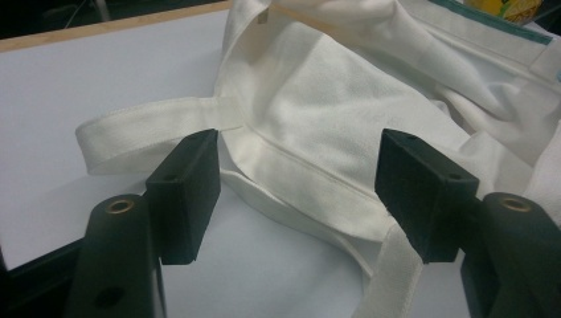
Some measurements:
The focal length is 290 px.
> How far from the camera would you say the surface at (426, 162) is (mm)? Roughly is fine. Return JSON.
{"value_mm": 82}
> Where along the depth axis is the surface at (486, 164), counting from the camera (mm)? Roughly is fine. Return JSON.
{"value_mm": 161}
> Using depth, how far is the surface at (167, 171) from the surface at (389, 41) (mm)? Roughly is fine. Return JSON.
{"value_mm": 269}
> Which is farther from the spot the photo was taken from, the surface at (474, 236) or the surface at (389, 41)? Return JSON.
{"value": "surface at (389, 41)"}
